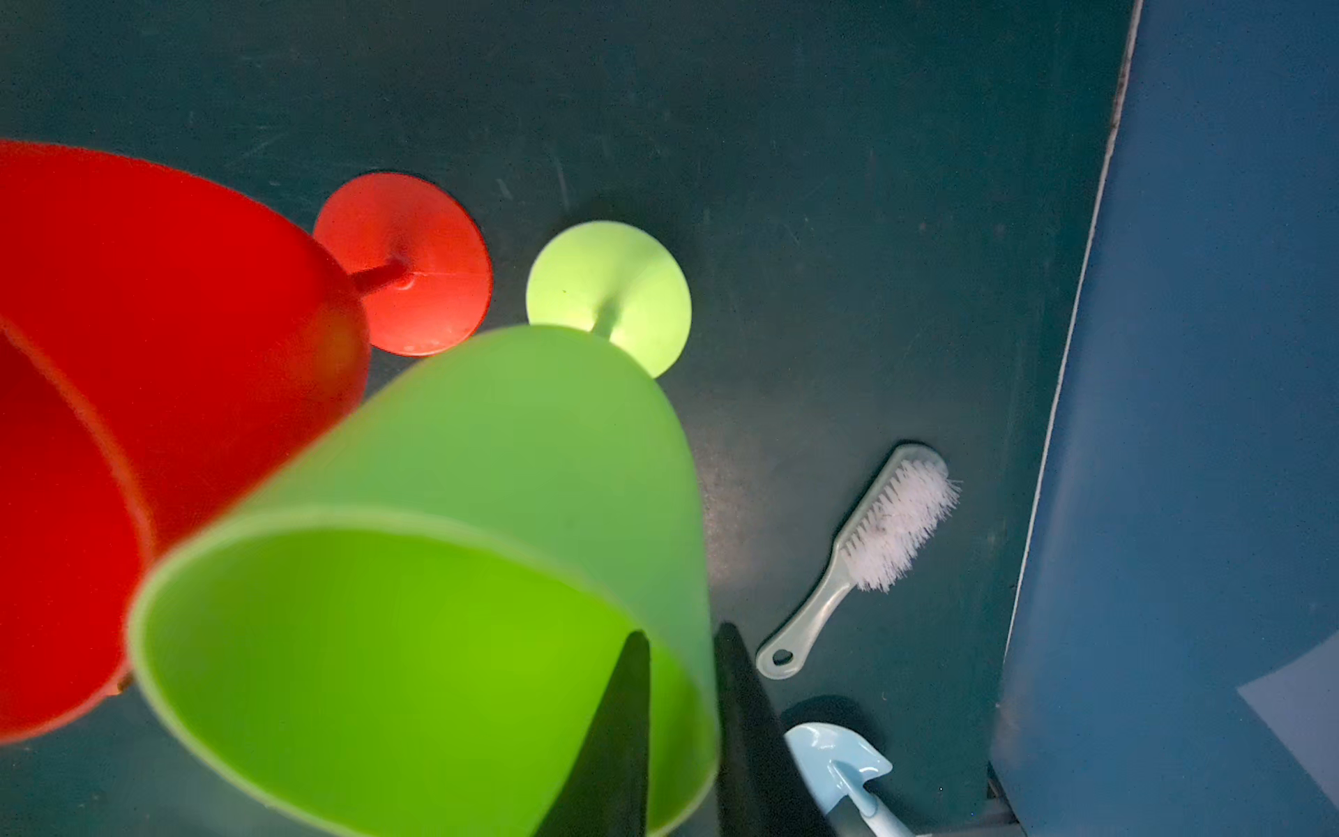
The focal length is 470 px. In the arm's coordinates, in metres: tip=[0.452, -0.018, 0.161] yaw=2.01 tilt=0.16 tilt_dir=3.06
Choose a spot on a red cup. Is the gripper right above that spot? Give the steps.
Red cup: at (183, 321)
Going straight down, the gripper lands at: (674, 660)
Gap right in the image ≈ -0.073 m
Gap up in the image ≈ 0.065 m
Image right, in the arm's axes = (cos(yaw), sin(yaw)) = (cos(2.01), sin(2.01)) = (-0.425, 0.905)
Image up, in the arm's axes = (-sin(yaw), cos(yaw)) = (-0.905, -0.425)
Move = gap right · image right + gap up · image up = -0.073 · (-0.425, 0.905) + 0.065 · (-0.905, -0.425) = (-0.028, -0.094) m
Target = tip + move = (0.452, -0.018) + (-0.028, -0.094) = (0.424, -0.112) m
Length of the move = √((-0.028)² + (-0.094)²) = 0.098 m
Lined up (within 0.02 m)? 0.098 ≥ 0.02, so no
